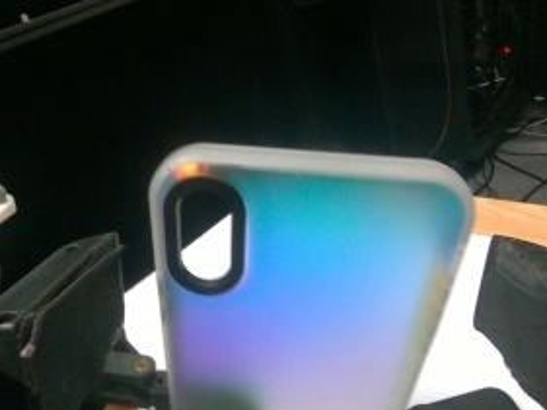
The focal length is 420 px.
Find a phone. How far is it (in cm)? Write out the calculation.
Position in the image: (298, 333)
Edges: (160, 299), (438, 318)
Size in the image = √((438 - 160)² + (318 - 299)²) = 279 px
Real size ≈ 7.1 cm
Distance from the camera = focal length · real size / size in the image = 420 · 7.1 / 279 = 10.7 cm
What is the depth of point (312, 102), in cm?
154.3
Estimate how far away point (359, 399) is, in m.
0.13
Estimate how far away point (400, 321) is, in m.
0.11
